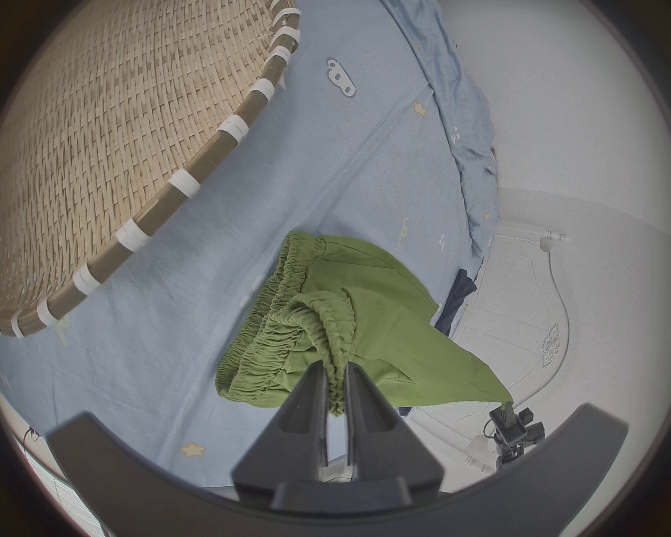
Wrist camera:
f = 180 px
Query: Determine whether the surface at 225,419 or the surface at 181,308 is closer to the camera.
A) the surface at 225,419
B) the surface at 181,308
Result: B) the surface at 181,308
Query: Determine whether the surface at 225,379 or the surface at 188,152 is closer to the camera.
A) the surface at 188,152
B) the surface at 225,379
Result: A) the surface at 188,152
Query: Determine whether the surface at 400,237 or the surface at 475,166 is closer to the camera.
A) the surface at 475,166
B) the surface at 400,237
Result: B) the surface at 400,237
